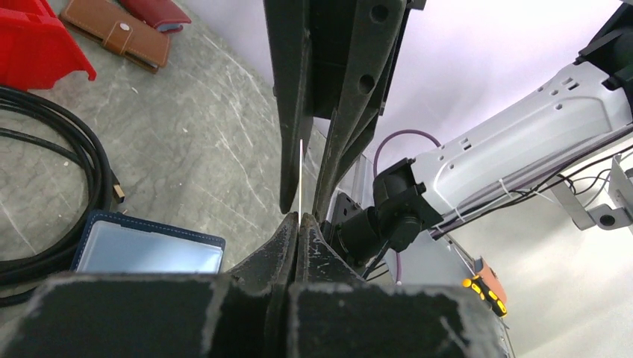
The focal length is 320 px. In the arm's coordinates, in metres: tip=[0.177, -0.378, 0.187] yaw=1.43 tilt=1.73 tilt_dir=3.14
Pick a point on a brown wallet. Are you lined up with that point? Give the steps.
Brown wallet: pixel (95, 18)
Where the gripper would land if lowered vertically: (149, 343)
Gap right in the picture ≈ -0.197 m
Gap up in the picture ≈ 0.275 m
Picture right, in the arm's axes = (cos(yaw), sin(yaw)) = (cos(1.43), sin(1.43)) = (0.140, 0.990)
Picture up, in the arm's axes = (-sin(yaw), cos(yaw)) = (-0.990, 0.140)
Move = gap right * picture right + gap up * picture up = -0.197 * (0.140, 0.990) + 0.275 * (-0.990, 0.140) = (-0.300, -0.157) m
New position = tip + move = (0.177, -0.378) + (-0.300, -0.157) = (-0.123, -0.535) m
Distance to move = sqrt((-0.300)^2 + (-0.157)^2) = 0.339 m
Lined up (within 0.02 m)? 0.339 >= 0.02, so no
